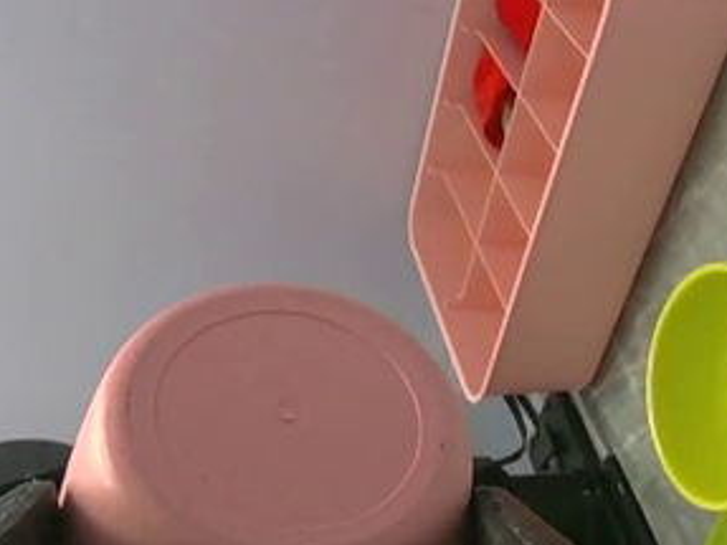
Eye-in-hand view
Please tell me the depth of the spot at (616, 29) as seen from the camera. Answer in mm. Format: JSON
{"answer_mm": 531}
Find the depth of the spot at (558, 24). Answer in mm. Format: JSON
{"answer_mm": 628}
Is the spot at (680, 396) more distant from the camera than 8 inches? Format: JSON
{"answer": true}
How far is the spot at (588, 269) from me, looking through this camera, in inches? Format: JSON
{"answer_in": 24.7}
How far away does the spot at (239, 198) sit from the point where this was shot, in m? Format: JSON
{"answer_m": 0.836}
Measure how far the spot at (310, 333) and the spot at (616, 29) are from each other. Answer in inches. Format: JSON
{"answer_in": 17.0}
